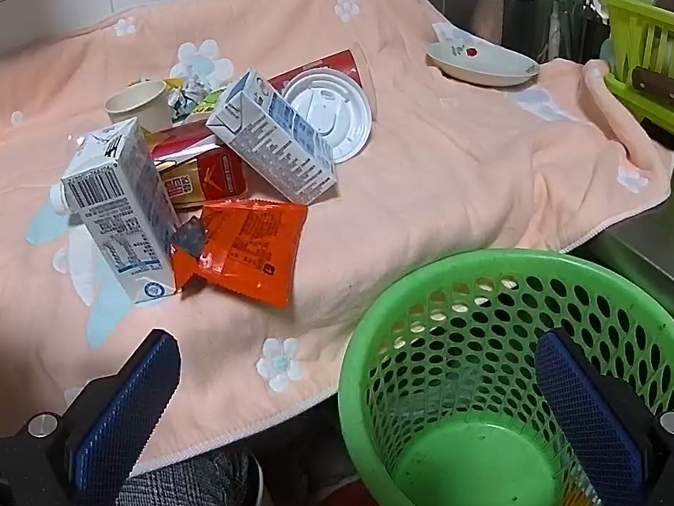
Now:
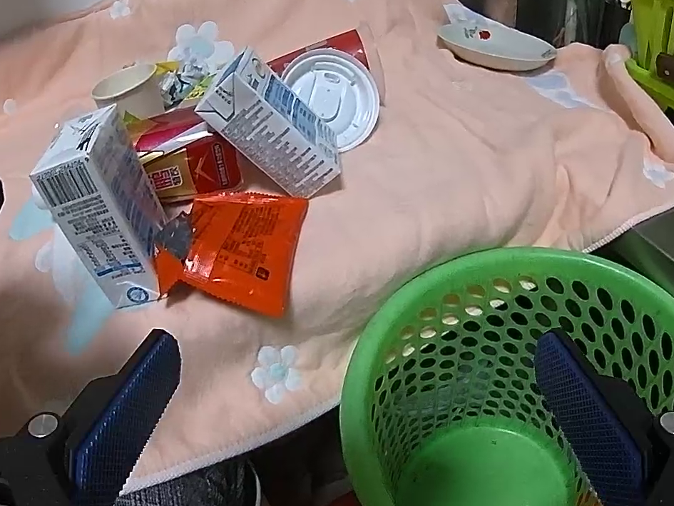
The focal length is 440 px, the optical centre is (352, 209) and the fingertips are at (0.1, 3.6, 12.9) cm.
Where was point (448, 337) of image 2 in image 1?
[436, 333]
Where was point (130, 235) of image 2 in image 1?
[151, 235]
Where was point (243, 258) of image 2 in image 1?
[251, 256]
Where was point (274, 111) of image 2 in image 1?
[277, 126]
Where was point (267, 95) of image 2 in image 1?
[270, 111]
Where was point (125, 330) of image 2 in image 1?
[141, 322]
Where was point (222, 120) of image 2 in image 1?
[230, 134]
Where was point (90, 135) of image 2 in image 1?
[116, 144]
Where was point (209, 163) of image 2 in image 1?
[217, 173]
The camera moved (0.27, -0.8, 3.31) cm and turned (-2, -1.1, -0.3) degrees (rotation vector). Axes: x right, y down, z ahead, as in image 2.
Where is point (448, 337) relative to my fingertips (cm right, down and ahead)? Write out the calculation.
Match in image 1: (436, 333)
Lens distortion: small
Without the rotation = (436, 333) rotated by (2, 1.1, 0.3) degrees = (443, 317)
Parallax in y = 317 - 337 = -20 px
Pixels from centre = 317 - 209 = 108 px
Depth = (focal length * move down - pixels from centre * move ahead) / parallax = (440 * (-0.8) - 108 * 3.31) / (-20) = (-352 - 357.48) / (-20) = -709.48 / (-20) = 35.5 cm
Right of the camera ≈ 8.1 cm
Down from the camera ≈ 10.8 cm
Offset = (right, down, depth) - fingertips = (8.1, 10.8, 35.5) - (0.1, 3.6, 12.9) = (8.0, 7.2, 22.6) cm
Between the fingers? no
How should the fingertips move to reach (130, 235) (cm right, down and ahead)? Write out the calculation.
Match in image 1: (151, 235)
Lens distortion: too large to triangulate
Estimated depth ≈ 21.8 cm
Right of the camera ≈ -12.2 cm
Down from the camera ≈ 1.4 cm
Offset = (right, down, depth) - fingertips = (-12.2, 1.4, 21.8) - (0.1, 3.6, 12.9) = (-12.3, -2.2, 8.9) cm
Between the fingers? no
